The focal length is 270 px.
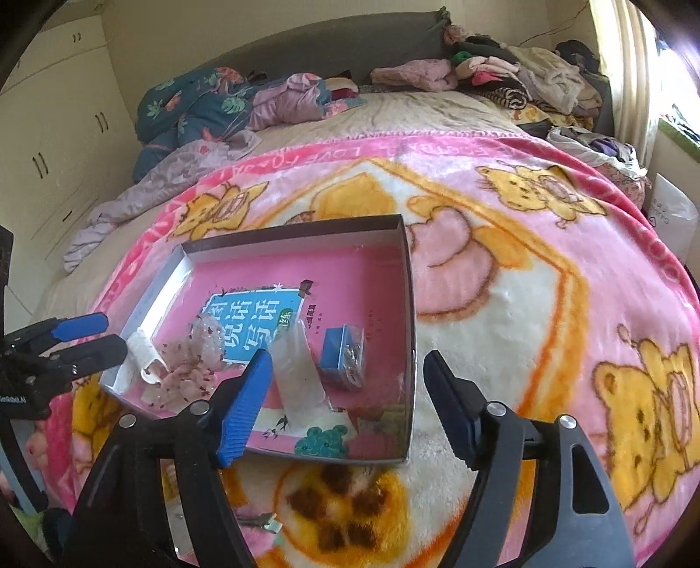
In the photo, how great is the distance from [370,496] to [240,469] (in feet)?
0.313

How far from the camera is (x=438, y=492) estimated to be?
4.94 inches

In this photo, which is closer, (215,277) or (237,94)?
(215,277)

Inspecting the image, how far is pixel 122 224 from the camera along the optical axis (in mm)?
705

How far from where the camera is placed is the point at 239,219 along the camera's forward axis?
0.403m

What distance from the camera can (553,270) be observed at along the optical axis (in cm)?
22.1

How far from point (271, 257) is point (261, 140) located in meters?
0.798

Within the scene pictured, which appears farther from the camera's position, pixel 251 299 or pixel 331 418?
pixel 251 299

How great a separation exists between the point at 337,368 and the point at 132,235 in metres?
0.778

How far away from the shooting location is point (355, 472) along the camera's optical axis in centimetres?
14.5

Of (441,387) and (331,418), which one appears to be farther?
(331,418)

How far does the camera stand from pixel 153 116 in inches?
32.89

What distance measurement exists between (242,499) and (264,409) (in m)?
0.077

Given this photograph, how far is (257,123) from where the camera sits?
1006 millimetres

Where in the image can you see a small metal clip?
[262, 522]

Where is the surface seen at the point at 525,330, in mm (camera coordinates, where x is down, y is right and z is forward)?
(36, 148, 186)

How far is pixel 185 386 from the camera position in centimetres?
17.6

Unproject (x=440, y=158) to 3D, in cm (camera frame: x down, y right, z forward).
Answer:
(-24.4, 17.6, 44.4)
